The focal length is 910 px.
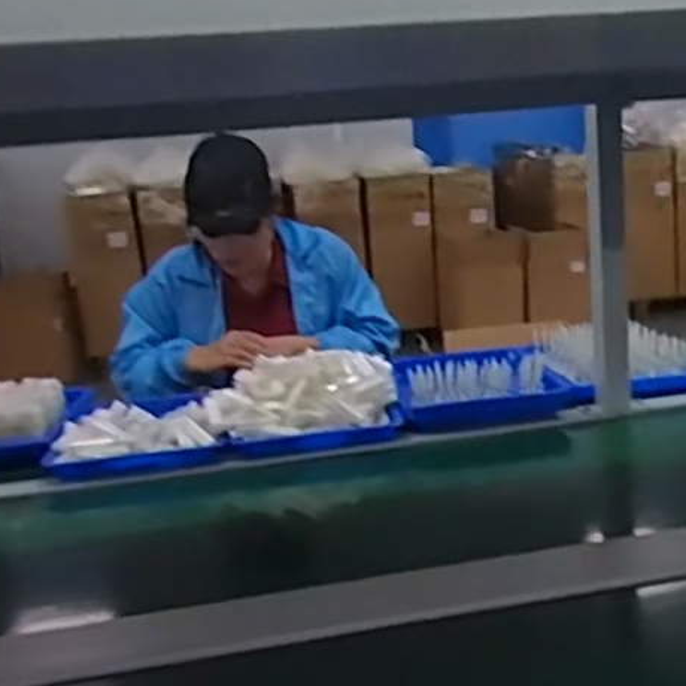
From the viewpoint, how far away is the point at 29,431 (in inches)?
52.73

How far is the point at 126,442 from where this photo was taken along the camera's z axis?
1.27m

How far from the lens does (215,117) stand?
1.42m

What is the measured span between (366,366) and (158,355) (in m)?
0.48

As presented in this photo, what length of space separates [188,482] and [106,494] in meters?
0.11

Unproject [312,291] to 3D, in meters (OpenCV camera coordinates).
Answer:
(-0.057, -0.098, 1.729)

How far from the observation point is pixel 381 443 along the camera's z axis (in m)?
1.26

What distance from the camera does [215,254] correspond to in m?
1.67

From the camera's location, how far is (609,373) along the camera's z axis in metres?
1.28

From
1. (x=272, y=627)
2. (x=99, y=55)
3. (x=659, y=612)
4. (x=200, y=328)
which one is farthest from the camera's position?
(x=200, y=328)

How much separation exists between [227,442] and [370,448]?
0.639 feet

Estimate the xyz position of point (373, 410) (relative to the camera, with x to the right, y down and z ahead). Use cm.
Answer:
(4.4, 9.7, 130.2)

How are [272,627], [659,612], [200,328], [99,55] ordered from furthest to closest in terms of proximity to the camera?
[200,328]
[659,612]
[99,55]
[272,627]

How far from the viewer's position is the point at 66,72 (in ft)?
4.04

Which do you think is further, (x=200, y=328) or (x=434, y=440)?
(x=200, y=328)

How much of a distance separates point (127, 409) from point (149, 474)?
0.494 feet

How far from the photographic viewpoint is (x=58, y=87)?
124.8 centimetres

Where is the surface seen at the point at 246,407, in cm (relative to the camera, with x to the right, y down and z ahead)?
(-13.4, 9.1, 128.5)

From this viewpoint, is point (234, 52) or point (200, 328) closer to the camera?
point (234, 52)

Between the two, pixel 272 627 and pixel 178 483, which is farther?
pixel 178 483

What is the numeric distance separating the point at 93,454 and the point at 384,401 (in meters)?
0.40

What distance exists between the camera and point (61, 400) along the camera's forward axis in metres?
1.41

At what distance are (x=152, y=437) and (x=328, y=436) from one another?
0.25m
